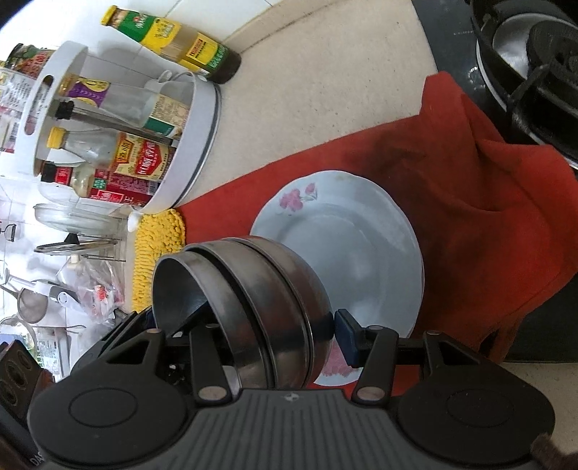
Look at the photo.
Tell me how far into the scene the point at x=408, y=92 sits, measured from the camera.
20.7 cm
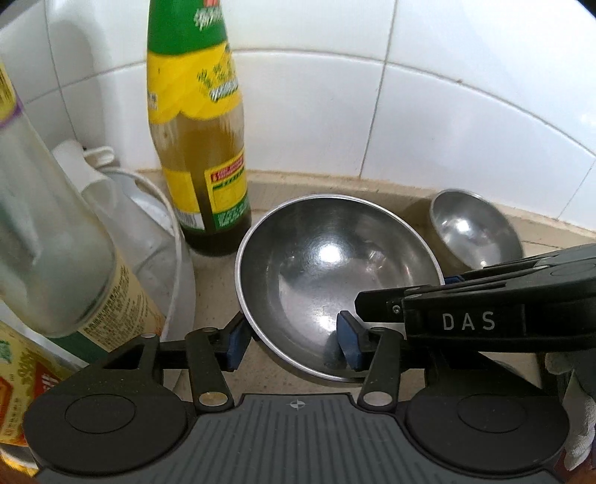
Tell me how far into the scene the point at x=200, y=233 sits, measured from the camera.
22.4 cm
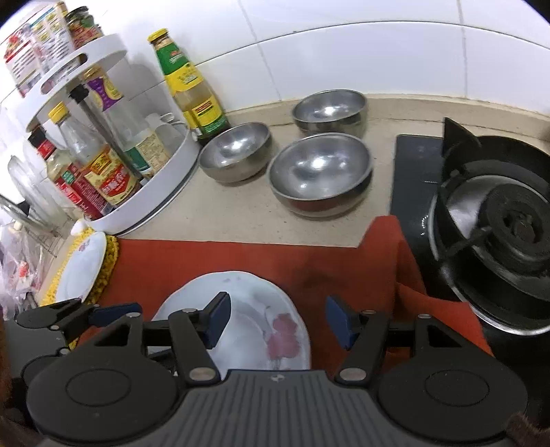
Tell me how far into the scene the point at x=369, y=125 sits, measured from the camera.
36.7 cm
